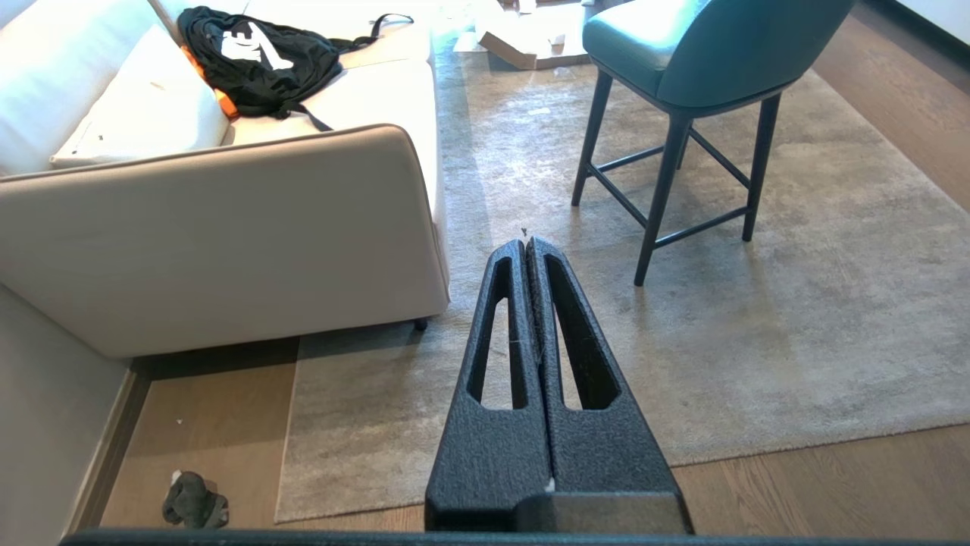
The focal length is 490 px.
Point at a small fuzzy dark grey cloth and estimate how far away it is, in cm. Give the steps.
Position in the image: (193, 500)
Endpoints: (167, 494), (228, 508)
Size in pixels = √((228 − 167)² + (508 − 494)²) = 63 px
Actual size ≈ 12.9 cm
Distance = focal length × actual size / size in pixels = 490 × 12.9 / 63 = 100.3 cm
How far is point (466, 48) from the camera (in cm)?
228.2
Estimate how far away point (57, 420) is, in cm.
102.7
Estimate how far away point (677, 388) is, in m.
1.165
